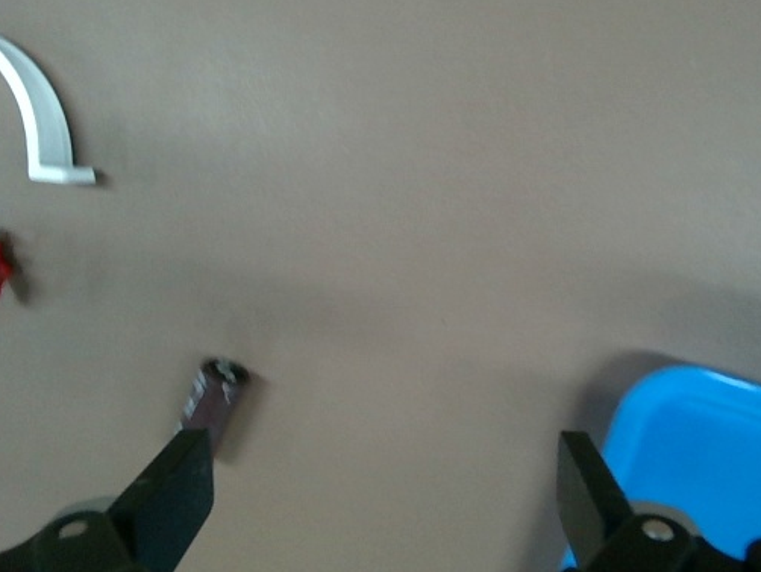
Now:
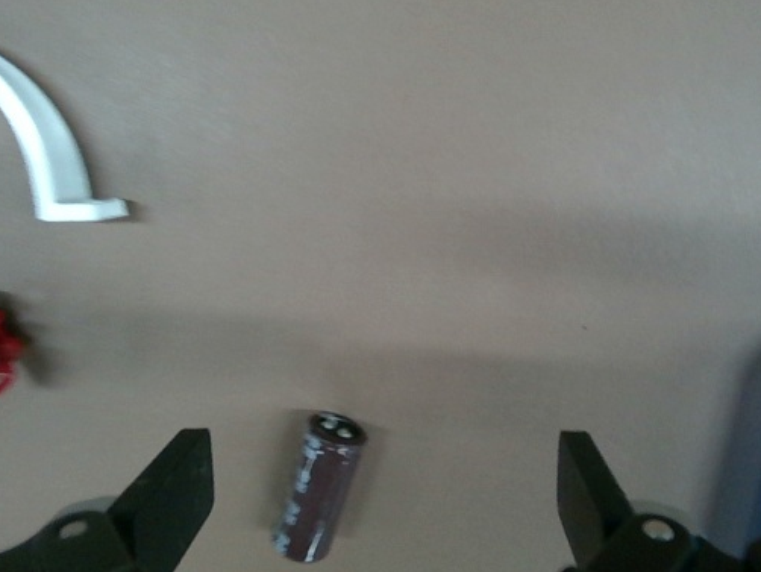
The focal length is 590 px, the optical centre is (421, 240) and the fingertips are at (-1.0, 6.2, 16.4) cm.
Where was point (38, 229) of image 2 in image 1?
[33, 185]
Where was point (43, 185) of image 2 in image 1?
[33, 152]
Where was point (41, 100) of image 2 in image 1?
[44, 86]
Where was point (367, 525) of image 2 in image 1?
[243, 455]
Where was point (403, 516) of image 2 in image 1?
[277, 456]
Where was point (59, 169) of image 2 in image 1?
[49, 140]
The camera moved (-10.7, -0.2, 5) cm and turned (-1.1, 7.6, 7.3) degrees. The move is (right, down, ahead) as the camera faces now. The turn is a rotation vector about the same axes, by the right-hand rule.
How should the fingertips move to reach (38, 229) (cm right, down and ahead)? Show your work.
Same point in image 1: (33, 185)
Lens distortion: small
Without the rotation = (33, 185) rotated by (1.1, -7.6, -7.3) degrees = (-96, 228)
Disparity in x = -96 - 38 = -134 px
Pixels from centre = -96 - 421 = -517 px
Depth = (focal length × move right - pixels from centre × move ahead) / disparity = (590 × (-10.7) - (-517) × 5) / (-134) = (-6313 - (-2585)) / (-134) = -3728 / (-134) = 27.8 cm
Right of the camera ≈ -18.3 cm
Down from the camera ≈ -0.5 cm
Offset = (right, down, depth) - fingertips = (-18.3, -0.5, 27.8) - (-1.0, 6.2, 16.4) = (-17.3, -6.7, 11.4) cm
Between the fingers? no
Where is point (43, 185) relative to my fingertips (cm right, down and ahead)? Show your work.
Same point in image 1: (33, 152)
Lens distortion: small
Without the rotation = (33, 152) rotated by (1.1, -7.6, -7.3) degrees = (-102, 191)
Disparity in x = -102 - 43 = -145 px
Pixels from centre = -102 - 421 = -523 px
Depth = (focal length × move right - pixels from centre × move ahead) / disparity = (590 × (-10.7) - (-523) × 5) / (-145) = (-6313 - (-2615)) / (-145) = -3698 / (-145) = 25.5 cm
Right of the camera ≈ -16.6 cm
Down from the camera ≈ -2.4 cm
Offset = (right, down, depth) - fingertips = (-16.6, -2.4, 25.5) - (-1.0, 6.2, 16.4) = (-15.6, -8.6, 9.1) cm
Between the fingers? no
